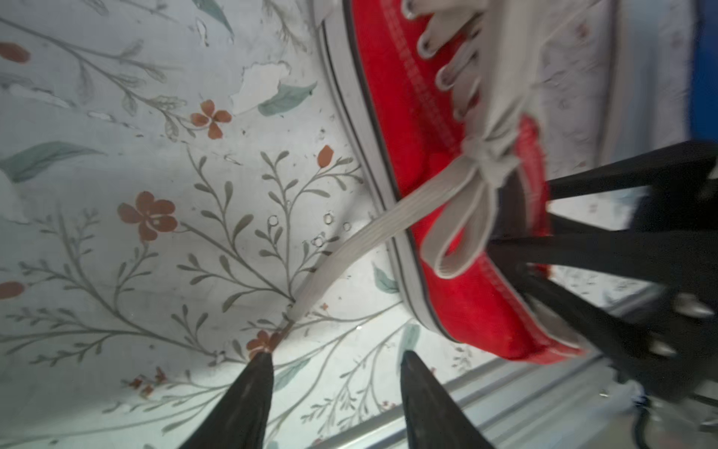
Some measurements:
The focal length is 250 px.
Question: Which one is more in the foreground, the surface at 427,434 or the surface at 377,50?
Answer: the surface at 427,434

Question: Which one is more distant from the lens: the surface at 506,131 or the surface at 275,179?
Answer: the surface at 275,179

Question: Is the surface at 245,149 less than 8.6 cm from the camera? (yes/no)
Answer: no

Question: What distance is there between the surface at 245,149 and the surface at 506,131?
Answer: 10.1 cm

